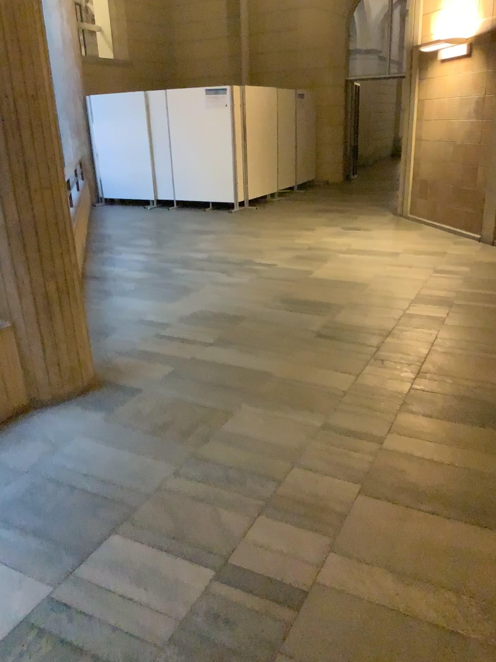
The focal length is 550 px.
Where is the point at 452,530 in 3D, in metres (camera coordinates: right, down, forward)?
(0.74, 0.75, 1.99)

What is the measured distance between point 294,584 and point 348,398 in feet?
4.36

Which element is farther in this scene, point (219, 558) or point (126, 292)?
point (126, 292)

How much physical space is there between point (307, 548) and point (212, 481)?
1.79ft

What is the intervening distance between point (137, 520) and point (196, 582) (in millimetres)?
404

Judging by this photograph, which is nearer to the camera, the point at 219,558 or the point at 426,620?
the point at 426,620

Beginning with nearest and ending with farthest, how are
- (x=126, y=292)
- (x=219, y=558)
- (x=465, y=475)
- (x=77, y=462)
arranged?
(x=219, y=558) < (x=465, y=475) < (x=77, y=462) < (x=126, y=292)

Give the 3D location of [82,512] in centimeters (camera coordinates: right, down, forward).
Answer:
(-64, 73, 214)

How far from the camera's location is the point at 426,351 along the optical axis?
138 inches

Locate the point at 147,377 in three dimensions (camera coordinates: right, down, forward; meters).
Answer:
(-0.59, 0.32, 3.26)

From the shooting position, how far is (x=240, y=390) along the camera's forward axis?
10.1 ft

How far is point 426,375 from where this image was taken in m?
3.19

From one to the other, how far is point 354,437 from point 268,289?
237 cm

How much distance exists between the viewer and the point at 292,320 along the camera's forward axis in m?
4.11

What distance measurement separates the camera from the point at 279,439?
2.60 meters

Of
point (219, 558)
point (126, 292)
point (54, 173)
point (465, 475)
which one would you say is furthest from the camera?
point (126, 292)

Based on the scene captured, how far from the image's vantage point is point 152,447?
2.57 meters

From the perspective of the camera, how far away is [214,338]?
12.5ft

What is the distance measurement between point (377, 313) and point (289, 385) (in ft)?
4.57

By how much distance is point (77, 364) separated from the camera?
121 inches

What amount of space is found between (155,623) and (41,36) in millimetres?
2485

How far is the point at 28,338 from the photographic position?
2.87 metres

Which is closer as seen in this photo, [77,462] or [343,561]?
[343,561]
